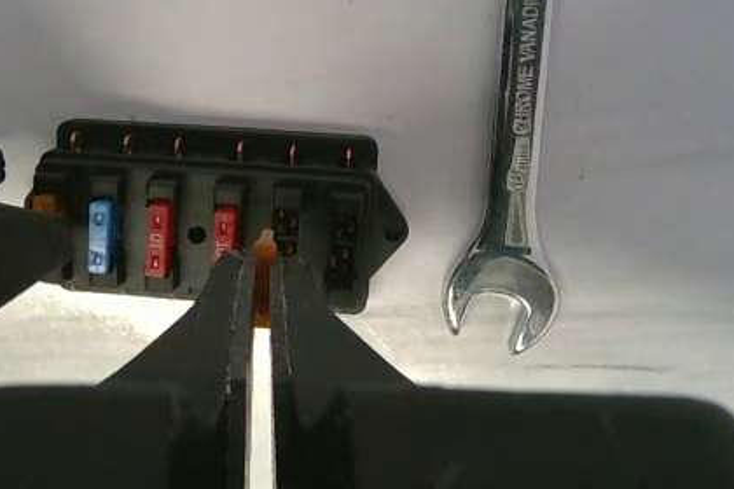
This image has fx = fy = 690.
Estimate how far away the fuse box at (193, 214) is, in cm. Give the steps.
Real size ≈ 10.6 cm
Edges: (26, 204), (407, 227)
Size in the image = √((407 - 26)² + (227 - 204)²) = 382 px
Distance from the camera = focal length × real size / size in the image = 690 × 10.6 / 382 = 19.1 cm
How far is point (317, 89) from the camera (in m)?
0.200
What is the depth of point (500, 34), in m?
0.192
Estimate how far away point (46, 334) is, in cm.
22.4
